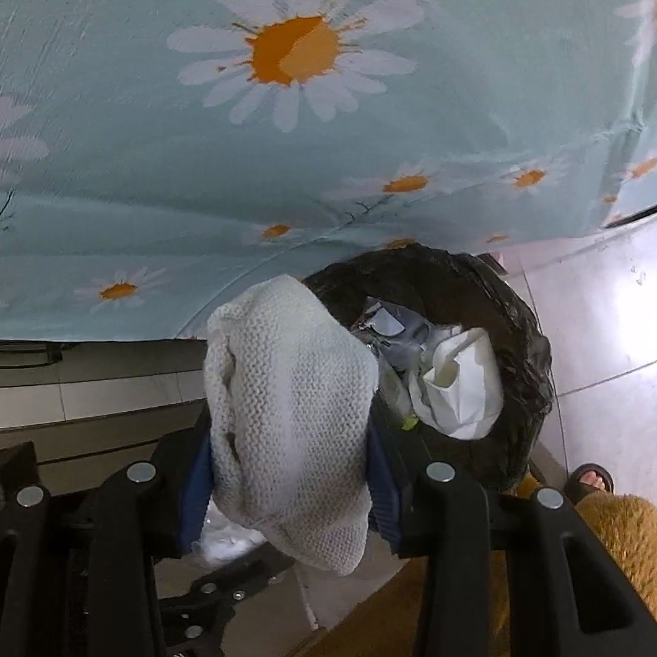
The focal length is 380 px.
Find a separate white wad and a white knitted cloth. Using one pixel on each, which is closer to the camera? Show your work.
Separate white wad: pixel (454, 384), depth ~ 28.6 cm
White knitted cloth: pixel (290, 382), depth ~ 9.9 cm
Comparison: 9.9 < 28.6
Answer: white knitted cloth
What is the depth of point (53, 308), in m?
0.202
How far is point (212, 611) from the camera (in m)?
0.116
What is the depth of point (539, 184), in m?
0.173
